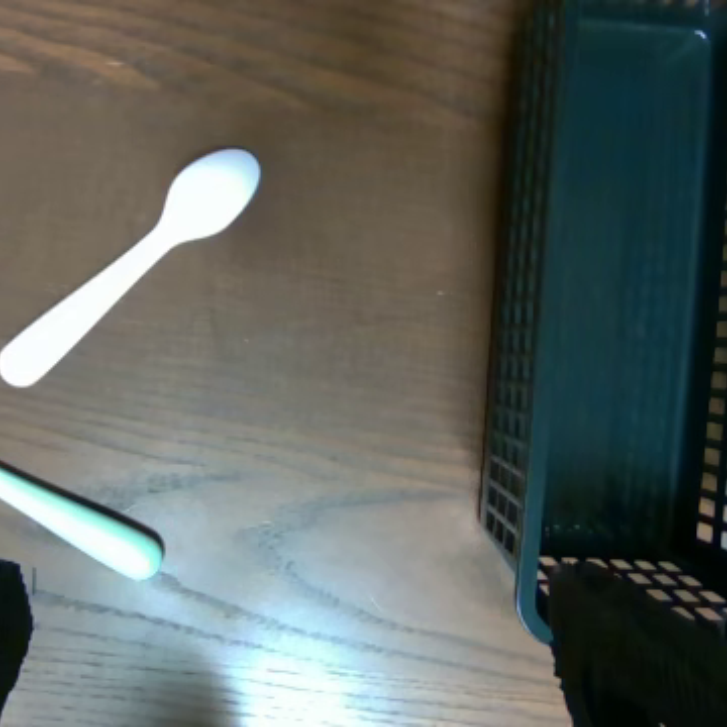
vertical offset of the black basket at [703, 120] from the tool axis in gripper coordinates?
Up 1.5 in.

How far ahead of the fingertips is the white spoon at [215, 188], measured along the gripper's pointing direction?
Around 9.7 in.

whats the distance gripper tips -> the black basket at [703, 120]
Around 13.8 in.

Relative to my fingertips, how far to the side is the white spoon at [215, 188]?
Left 1.2 in.

